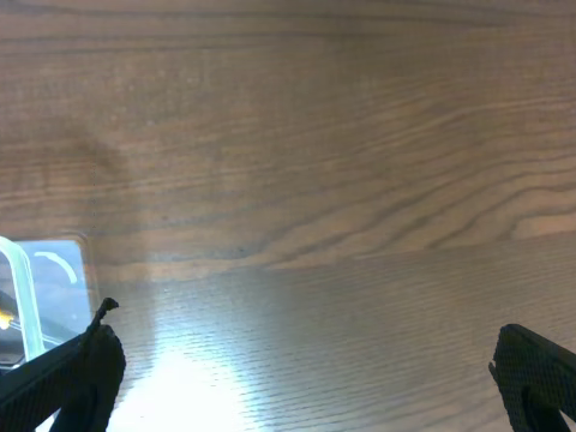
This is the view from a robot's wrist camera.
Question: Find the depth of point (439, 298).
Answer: 34.1 centimeters

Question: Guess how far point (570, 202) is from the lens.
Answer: 34.4 centimeters

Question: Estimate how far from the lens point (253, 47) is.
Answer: 33.0 centimeters

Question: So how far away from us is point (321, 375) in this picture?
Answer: 33.9 centimeters

